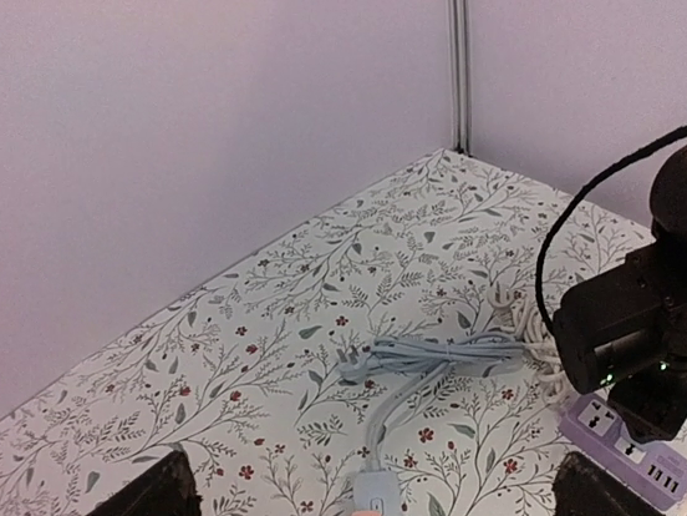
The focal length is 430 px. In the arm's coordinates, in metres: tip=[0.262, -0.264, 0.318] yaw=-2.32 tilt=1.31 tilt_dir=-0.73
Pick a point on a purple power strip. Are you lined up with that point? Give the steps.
Purple power strip: pixel (652, 468)
Spot straight below the gripper: below the picture
Error right in the picture ≈ 0.252 m
Error up in the picture ≈ 0.084 m
Picture right, in the arm's axes = (cos(yaw), sin(yaw)) = (cos(-2.32), sin(-2.32)) = (-0.681, -0.732)
Picture up, in the arm's axes = (-sin(yaw), cos(yaw)) = (0.732, -0.681)
Move = error right · picture right + error up · picture up = 0.252 · (-0.681, -0.732) + 0.084 · (0.732, -0.681) = (-0.110, -0.242) m
Goal = tip + move = (0.262, -0.264) + (-0.110, -0.242) = (0.152, -0.506) m
Length of the move = √((-0.110)² + (-0.242)²) = 0.266 m
Lined up (within 0.02 m)? 0.266 ≥ 0.02, so no
